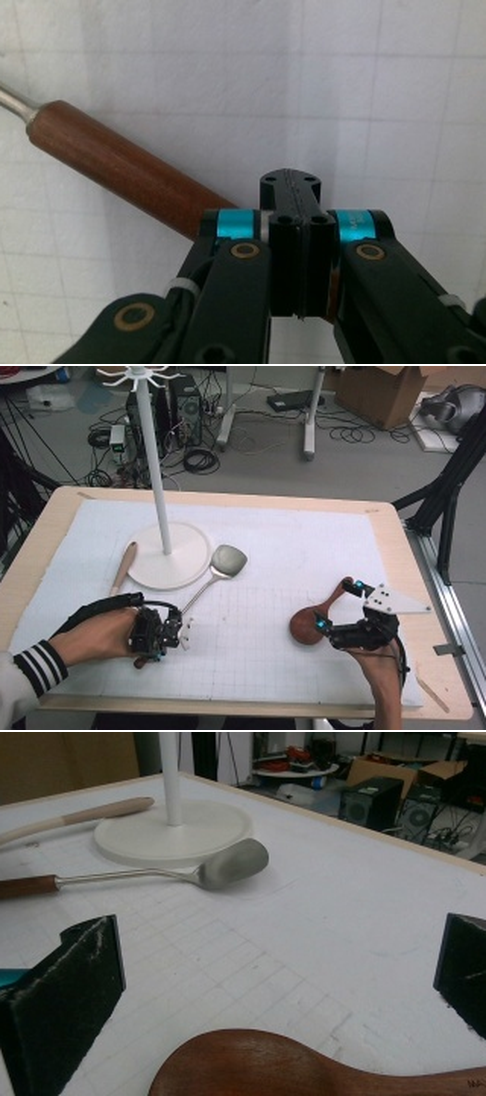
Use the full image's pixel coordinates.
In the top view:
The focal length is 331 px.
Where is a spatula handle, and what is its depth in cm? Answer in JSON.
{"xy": [116, 165], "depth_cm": 10.6}
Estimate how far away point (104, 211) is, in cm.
12.6
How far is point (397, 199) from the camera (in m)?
0.12
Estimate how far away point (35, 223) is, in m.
0.13
